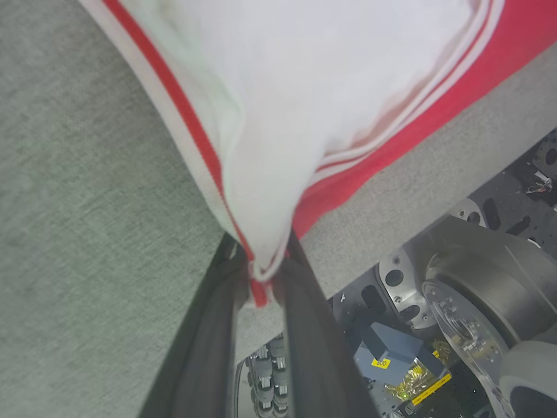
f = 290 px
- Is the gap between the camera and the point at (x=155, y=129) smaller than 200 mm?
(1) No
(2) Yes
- 2
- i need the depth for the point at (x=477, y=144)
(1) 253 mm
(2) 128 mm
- 2
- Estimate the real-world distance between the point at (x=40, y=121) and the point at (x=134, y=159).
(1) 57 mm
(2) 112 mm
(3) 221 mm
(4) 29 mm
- 4
